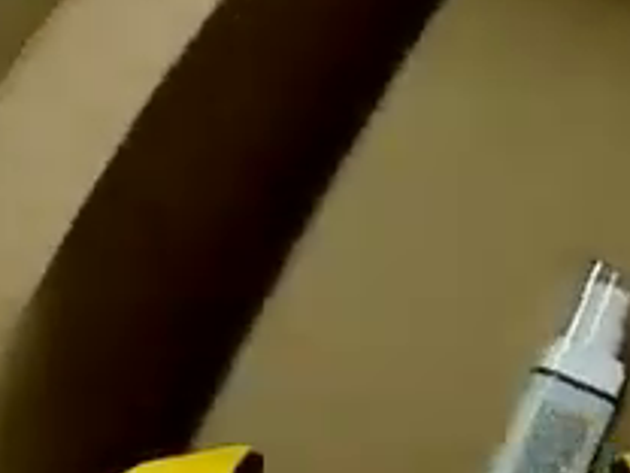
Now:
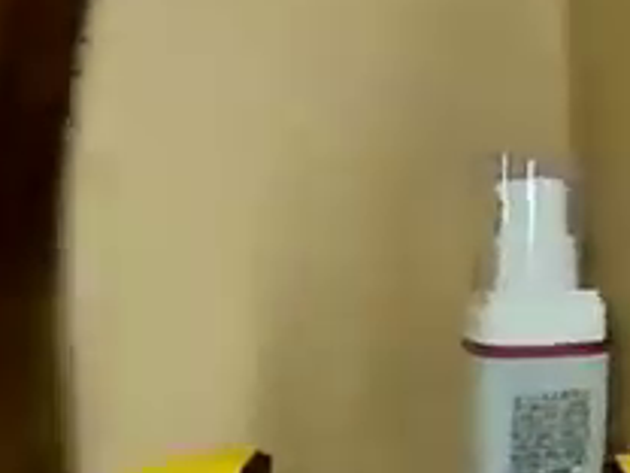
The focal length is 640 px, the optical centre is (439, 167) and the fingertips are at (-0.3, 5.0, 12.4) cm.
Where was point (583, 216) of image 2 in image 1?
out of view
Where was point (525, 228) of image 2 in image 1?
[596, 312]
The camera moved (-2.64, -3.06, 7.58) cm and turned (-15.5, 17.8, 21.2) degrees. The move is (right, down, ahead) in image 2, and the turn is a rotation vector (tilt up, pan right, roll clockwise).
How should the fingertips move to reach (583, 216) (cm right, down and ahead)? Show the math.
Match in image 1: out of view, so can't triangulate
Estimated depth ≈ 15.0 cm
Right of the camera = (x - centre x) · depth / focal length = (583 - 439) · 15.0 / 640 = 3.4 cm
Down from the camera = (y - centre y) · depth / focal length = (216 - 167) · 15.0 / 640 = 1.1 cm
Offset = (right, down, depth) - fingertips = (3.4, 1.1, 15.0) - (-0.3, 5.0, 12.4) = (3.7, -3.9, 2.6) cm
If I closed now, would that point be between the fingertips? no
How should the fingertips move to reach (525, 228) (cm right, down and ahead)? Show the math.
Match in image 1: (596, 312)
Lens distortion: too large to triangulate
Estimated depth ≈ 13.0 cm
Right of the camera = (x - centre x) · depth / focal length = (525 - 439) · 13.0 / 640 = 1.7 cm
Down from the camera = (y - centre y) · depth / focal length = (228 - 167) · 13.0 / 640 = 1.2 cm
Offset = (right, down, depth) - fingertips = (1.7, 1.2, 13.0) - (-0.3, 5.0, 12.4) = (2.0, -3.8, 0.6) cm
If I closed now, would that point be between the fingertips? no
